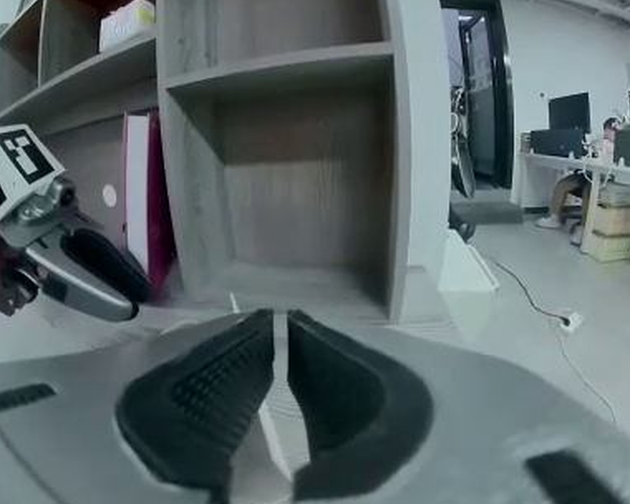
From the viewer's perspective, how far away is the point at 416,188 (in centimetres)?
34.9

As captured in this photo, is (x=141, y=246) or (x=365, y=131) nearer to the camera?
(x=141, y=246)

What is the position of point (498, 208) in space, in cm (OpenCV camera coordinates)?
(229.0, -43.3, 279.4)

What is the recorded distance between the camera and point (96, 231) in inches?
7.79

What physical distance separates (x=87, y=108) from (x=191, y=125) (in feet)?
1.158

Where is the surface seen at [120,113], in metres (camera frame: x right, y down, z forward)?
(-0.372, -0.249, 0.339)

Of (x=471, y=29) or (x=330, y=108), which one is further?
(x=471, y=29)

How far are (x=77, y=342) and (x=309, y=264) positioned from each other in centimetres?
34.5

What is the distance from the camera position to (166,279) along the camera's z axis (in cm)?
35.3

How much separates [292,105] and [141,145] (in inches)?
8.58

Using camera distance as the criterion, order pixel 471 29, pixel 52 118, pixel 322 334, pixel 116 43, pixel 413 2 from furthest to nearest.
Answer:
pixel 471 29
pixel 52 118
pixel 413 2
pixel 116 43
pixel 322 334

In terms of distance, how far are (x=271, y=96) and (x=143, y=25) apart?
204 mm

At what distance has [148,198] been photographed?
251mm

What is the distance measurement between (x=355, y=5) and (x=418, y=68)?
0.128 metres

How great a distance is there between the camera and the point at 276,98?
1.045 ft

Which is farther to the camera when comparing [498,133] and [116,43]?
[498,133]

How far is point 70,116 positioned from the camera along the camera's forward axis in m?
0.348

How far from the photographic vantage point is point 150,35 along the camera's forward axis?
0.585 feet

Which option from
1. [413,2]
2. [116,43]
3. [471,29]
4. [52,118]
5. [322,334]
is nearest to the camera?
[322,334]

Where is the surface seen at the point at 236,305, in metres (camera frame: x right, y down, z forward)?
(-0.099, 0.072, 0.315)

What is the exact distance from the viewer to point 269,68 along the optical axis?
195 mm

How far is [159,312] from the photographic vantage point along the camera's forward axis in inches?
11.47

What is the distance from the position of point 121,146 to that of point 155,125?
0.854 feet
